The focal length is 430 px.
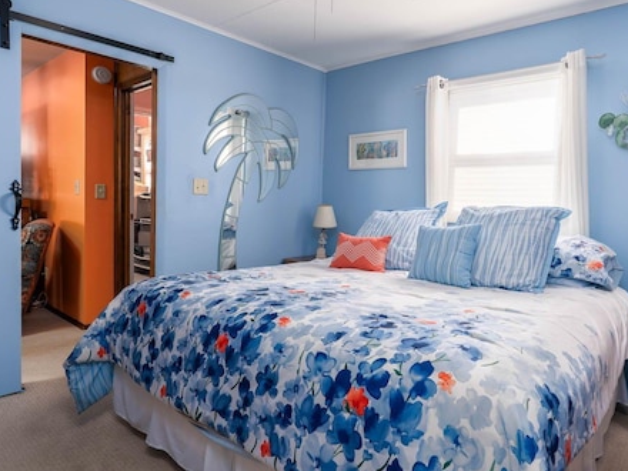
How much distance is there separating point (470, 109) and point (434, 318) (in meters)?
2.26

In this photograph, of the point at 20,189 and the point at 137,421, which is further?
the point at 20,189

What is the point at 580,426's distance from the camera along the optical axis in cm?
120

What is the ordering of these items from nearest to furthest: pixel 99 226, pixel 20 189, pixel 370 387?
pixel 370 387 < pixel 20 189 < pixel 99 226

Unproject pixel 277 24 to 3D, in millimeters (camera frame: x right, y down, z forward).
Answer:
(-262, -1606, 3327)

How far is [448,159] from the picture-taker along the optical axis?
332 centimetres

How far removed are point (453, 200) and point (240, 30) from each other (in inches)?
84.9

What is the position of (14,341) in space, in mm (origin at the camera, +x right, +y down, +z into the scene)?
(-1708, 614, 2755)

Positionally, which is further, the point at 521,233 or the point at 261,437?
the point at 521,233

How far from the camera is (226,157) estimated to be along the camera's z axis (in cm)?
360

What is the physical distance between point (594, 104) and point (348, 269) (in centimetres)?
191

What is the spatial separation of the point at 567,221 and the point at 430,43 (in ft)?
5.98

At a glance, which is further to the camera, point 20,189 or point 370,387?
point 20,189

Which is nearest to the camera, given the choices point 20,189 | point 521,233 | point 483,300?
point 483,300

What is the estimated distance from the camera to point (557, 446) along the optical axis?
1.03m

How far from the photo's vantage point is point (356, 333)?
54.1 inches

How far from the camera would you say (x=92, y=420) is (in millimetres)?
2405

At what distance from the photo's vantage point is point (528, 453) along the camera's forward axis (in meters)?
0.92

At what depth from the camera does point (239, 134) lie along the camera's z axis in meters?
3.67

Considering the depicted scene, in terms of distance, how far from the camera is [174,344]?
1.83 metres

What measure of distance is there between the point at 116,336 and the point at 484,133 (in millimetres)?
2712

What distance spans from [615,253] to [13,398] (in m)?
3.66

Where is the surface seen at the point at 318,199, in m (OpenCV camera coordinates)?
(0.07, -0.37, 4.39)
